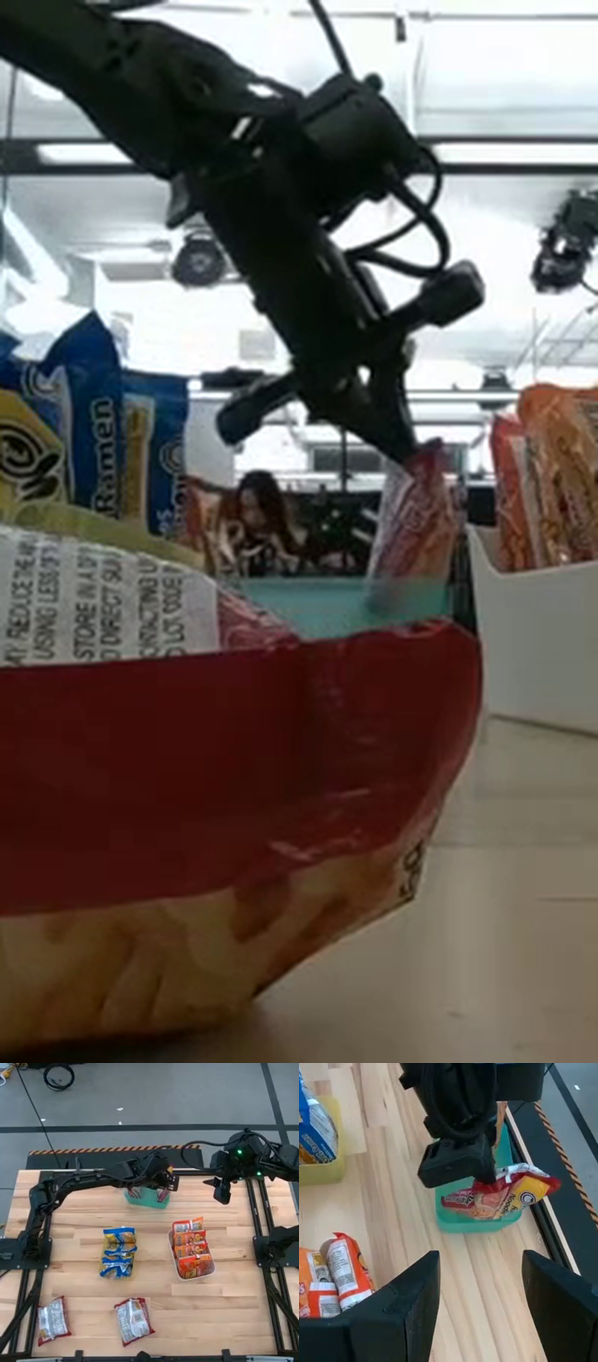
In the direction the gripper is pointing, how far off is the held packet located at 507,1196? about 21.9 cm
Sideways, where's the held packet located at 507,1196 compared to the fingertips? right 4.7 cm
